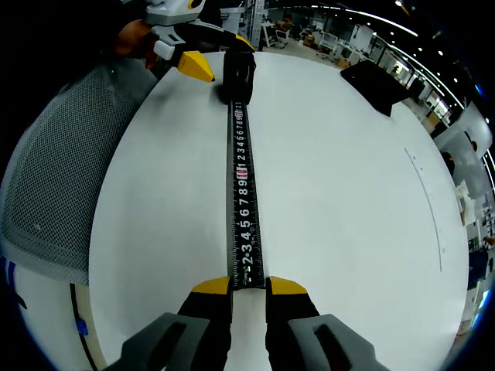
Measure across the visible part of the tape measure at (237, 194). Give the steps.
Actual size ≈ 2.4 cm
Endpoints: (228, 195), (255, 193)
Size in the image = √((255 − 228)² + (195 − 193)²) = 27 px
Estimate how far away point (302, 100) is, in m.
0.239
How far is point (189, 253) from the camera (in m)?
0.132
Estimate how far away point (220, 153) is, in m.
0.177
